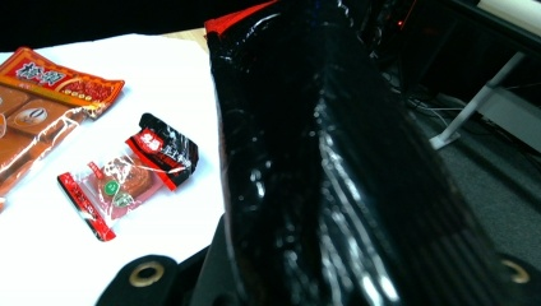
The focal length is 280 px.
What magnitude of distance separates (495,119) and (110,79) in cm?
159.7

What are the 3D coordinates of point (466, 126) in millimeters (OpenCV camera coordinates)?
(1206, -161, 1692)

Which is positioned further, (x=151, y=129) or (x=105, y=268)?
(x=151, y=129)

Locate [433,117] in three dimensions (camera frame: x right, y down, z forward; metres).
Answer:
(0.990, -0.213, 1.674)

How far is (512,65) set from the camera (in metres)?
1.192

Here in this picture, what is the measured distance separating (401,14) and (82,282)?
202.5 cm

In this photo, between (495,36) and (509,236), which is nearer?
(495,36)

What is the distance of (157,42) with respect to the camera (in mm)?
569

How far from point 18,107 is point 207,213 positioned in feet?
0.997

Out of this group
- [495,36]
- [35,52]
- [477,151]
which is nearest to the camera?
[35,52]

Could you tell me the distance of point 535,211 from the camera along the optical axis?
1.342 meters

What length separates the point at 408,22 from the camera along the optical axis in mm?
1725

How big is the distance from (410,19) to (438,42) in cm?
51.9

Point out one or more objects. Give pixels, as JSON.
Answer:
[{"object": "glossy black bag", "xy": [332, 158]}]

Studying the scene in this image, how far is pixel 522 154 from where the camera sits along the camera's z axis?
1.602 metres

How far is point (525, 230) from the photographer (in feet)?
4.128

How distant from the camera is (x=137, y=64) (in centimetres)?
51.1

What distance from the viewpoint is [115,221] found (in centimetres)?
31.7
